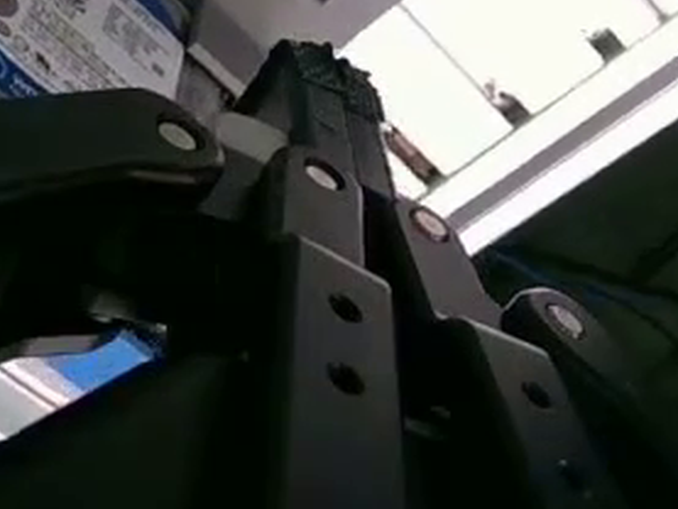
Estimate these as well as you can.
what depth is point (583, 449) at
93 millimetres from the camera.
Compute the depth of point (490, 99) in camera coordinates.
It's about 356 millimetres away.
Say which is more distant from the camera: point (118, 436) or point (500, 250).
Point (500, 250) is further.
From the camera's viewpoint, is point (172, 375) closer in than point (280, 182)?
Yes
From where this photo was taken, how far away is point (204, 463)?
It's about 79 millimetres away.
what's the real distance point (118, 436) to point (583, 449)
The distance is about 43 millimetres.
